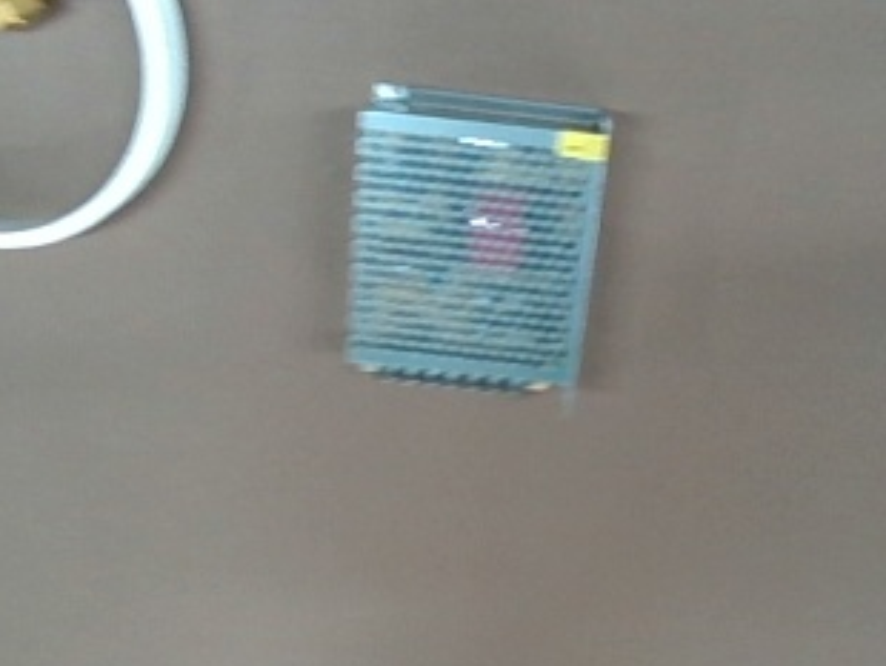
Input: Quick check: width of the perforated metal box?
Output: 3.9 in.
